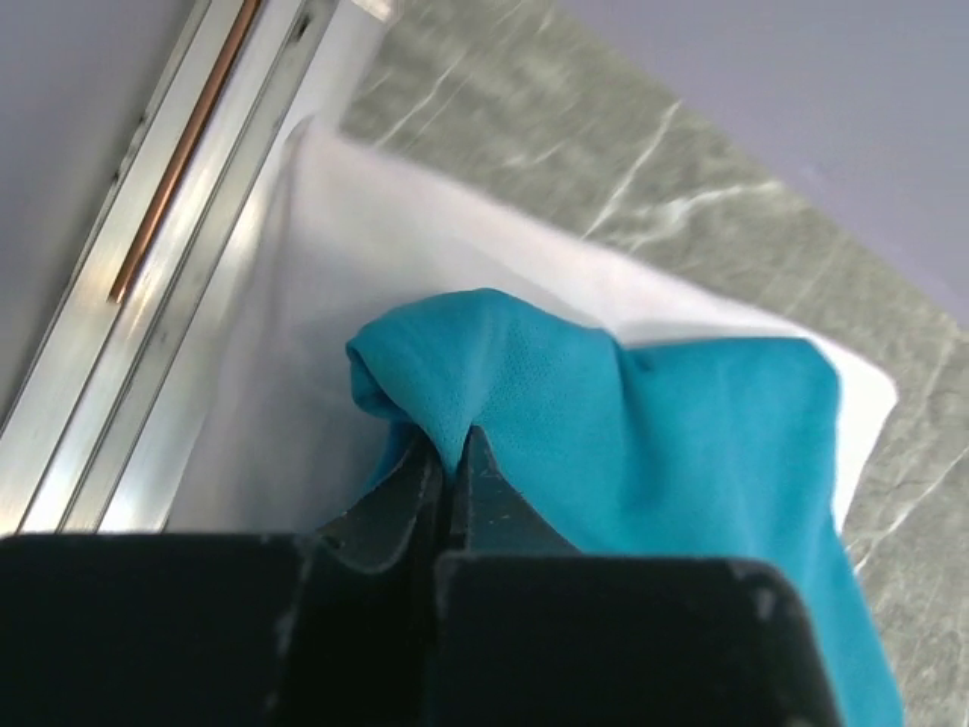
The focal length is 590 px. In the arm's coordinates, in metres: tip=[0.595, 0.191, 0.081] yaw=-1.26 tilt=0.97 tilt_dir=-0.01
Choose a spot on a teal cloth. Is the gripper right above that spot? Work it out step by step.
Teal cloth: pixel (674, 447)
Spot straight below the gripper: (389, 419)
Offset right in the picture ≈ 0.085 m
Offset up in the picture ≈ -0.007 m
Picture right, in the arm's axes = (cos(yaw), sin(yaw)) = (cos(-1.26), sin(-1.26)) = (0.306, -0.952)
Picture up, in the arm's axes = (-sin(yaw), cos(yaw)) = (0.952, 0.306)
Move = offset right × picture right + offset up × picture up = 0.085 × (0.306, -0.952) + (-0.007) × (0.952, 0.306) = (0.019, -0.083) m
Goal = tip + move = (0.595, 0.191) + (0.019, -0.083) = (0.614, 0.108) m
Distance to move = √(0.019² + (-0.083)²) = 0.085 m
Lined up (within 0.02 m)? 0.085 ≥ 0.02, so no
